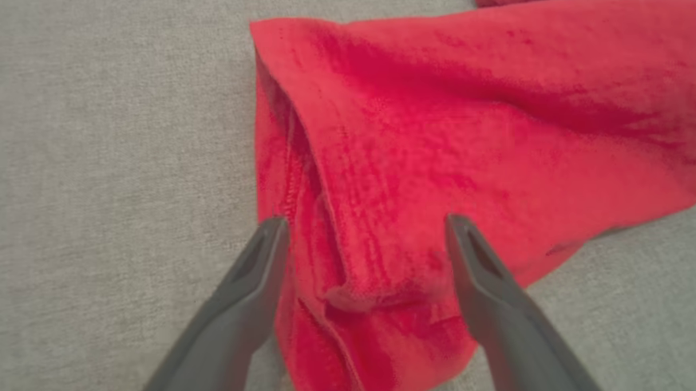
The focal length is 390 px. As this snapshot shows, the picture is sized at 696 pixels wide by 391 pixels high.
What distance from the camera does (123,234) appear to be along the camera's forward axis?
0.141 m

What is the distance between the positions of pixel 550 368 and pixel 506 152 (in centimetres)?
11.4

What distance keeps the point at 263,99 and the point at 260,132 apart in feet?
0.052

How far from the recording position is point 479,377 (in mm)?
132

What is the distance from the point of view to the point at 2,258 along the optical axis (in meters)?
0.134

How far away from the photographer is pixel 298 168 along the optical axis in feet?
0.480

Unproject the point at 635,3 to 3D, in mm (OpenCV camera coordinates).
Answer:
(116, -78, 148)

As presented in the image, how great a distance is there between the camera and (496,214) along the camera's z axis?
0.147 meters

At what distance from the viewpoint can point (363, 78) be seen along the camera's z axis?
163 millimetres

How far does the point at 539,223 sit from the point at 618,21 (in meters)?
0.087

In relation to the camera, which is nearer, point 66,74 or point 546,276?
point 546,276

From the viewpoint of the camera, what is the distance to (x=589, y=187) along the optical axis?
15.9cm

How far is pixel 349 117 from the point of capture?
0.470ft

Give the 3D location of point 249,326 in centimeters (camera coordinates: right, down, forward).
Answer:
(-1.9, 2.6, 7.8)

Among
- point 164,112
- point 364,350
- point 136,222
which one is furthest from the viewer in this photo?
point 164,112

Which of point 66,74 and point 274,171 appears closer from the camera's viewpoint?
point 274,171

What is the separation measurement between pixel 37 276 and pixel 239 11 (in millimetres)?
151

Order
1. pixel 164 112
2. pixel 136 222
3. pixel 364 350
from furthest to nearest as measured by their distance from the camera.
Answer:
pixel 164 112 > pixel 136 222 > pixel 364 350

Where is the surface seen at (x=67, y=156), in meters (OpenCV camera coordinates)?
(-0.106, -0.015, 0.154)

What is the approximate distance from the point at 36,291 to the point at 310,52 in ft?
0.419

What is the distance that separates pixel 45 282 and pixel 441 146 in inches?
5.78

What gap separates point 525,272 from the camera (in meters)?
0.145
